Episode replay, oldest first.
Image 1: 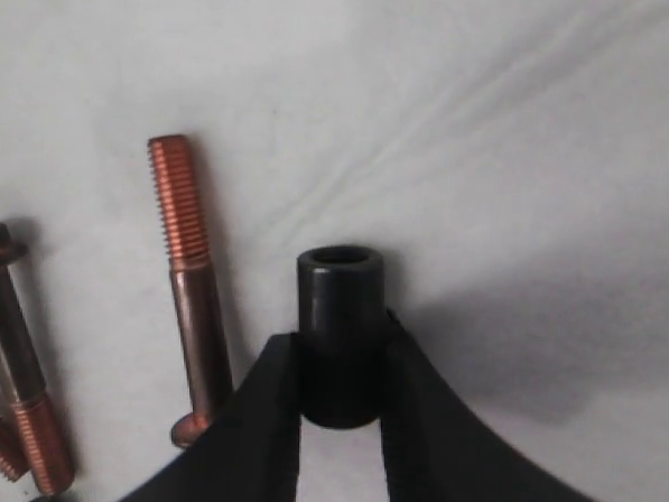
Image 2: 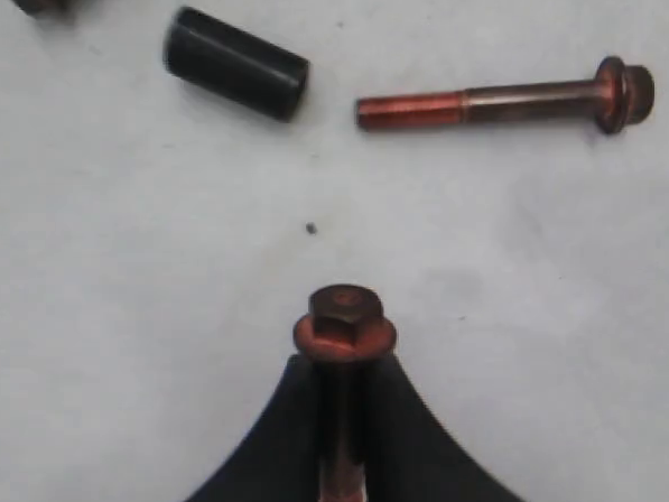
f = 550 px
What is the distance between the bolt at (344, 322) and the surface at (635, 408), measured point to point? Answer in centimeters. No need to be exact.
15 centimetres
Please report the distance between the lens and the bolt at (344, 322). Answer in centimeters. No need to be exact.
10 centimetres
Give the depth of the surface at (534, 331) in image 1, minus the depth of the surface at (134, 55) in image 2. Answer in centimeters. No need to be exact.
-7 centimetres
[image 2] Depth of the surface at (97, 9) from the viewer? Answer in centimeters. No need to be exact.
18 centimetres
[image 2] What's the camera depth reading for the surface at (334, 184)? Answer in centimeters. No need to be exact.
19 centimetres
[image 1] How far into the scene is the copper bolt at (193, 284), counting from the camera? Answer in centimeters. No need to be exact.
12 centimetres
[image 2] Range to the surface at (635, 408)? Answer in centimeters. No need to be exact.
19 centimetres
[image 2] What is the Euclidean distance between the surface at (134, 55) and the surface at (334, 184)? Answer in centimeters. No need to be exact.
8 centimetres
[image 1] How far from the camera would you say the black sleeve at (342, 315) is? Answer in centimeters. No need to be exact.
11 centimetres
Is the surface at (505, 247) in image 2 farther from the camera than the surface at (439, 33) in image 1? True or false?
True
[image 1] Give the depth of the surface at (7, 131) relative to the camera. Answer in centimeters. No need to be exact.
14 centimetres
